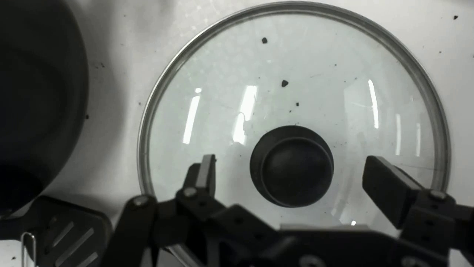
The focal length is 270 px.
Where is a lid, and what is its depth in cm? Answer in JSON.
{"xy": [293, 91], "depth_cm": 22.5}
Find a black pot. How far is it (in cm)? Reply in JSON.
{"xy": [43, 58], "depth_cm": 17.8}
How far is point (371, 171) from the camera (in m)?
0.153
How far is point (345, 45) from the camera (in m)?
0.218
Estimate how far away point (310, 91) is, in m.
0.224
